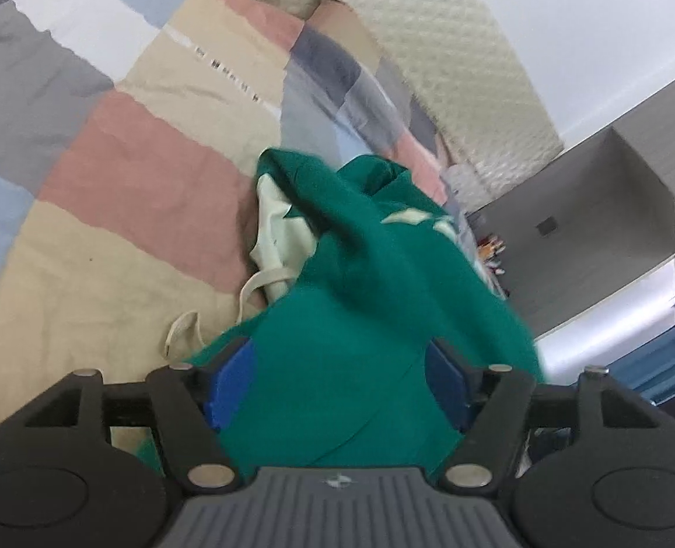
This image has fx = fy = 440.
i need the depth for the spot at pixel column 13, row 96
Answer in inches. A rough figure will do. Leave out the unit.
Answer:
10
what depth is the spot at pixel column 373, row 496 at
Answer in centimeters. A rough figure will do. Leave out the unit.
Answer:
6
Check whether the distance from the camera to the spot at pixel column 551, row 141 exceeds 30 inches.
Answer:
yes
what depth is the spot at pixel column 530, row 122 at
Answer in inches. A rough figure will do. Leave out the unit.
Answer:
55
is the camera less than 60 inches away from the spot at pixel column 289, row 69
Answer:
yes
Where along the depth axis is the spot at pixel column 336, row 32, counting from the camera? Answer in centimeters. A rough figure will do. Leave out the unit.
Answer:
99
